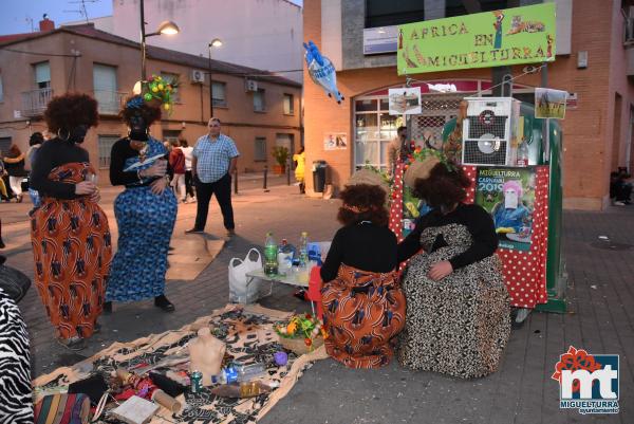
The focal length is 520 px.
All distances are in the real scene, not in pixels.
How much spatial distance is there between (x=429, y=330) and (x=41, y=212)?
10.3 ft

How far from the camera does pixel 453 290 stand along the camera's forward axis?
356cm

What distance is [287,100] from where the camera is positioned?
1348 inches

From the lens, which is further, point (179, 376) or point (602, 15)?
point (602, 15)

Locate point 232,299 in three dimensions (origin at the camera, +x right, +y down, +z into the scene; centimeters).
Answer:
(-87, 90, 538)

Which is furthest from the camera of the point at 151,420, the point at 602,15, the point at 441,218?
the point at 602,15

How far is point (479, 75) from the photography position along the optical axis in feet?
41.5

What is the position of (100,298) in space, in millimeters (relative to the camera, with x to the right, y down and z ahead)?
(-1864, 748, 4504)

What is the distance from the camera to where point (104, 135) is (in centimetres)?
2277

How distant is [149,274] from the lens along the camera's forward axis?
16.5 feet

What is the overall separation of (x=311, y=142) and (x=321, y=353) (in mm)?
11306

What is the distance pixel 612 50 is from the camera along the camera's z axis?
1170cm

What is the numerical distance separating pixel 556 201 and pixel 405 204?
55.6 inches

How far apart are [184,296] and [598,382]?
4023 mm

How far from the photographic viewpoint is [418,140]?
40.7 feet

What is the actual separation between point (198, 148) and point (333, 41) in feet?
21.9

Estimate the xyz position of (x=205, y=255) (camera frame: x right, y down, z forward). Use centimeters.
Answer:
(-165, 64, 771)

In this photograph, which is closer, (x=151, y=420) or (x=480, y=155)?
(x=151, y=420)

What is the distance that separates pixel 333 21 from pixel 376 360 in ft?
38.5

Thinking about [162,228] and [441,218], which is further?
[162,228]

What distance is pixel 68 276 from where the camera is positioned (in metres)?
4.21

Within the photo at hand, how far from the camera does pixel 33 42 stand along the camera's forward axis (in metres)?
22.4

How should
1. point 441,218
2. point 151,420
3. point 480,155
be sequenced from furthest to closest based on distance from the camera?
point 480,155 → point 441,218 → point 151,420
